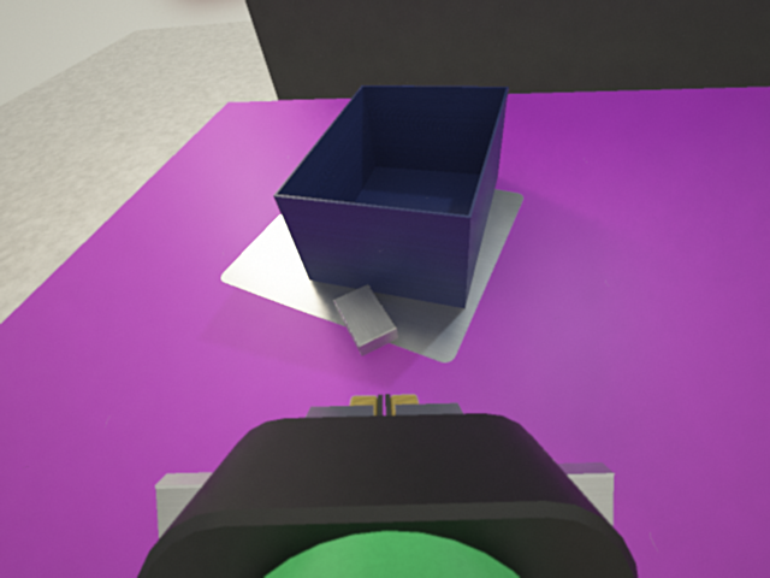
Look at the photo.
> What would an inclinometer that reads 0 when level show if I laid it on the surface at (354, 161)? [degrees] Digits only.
90
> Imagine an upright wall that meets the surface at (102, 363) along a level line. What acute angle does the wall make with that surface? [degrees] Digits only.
90
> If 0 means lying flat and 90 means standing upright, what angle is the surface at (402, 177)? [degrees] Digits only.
0
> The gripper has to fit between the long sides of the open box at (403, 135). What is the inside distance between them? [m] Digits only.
0.156
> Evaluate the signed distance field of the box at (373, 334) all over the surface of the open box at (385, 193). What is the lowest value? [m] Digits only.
0.004
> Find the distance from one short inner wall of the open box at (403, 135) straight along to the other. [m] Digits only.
0.202
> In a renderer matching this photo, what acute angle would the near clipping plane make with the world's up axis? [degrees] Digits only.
49
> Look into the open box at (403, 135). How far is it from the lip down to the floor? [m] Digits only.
0.102
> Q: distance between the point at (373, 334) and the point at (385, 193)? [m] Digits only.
0.214
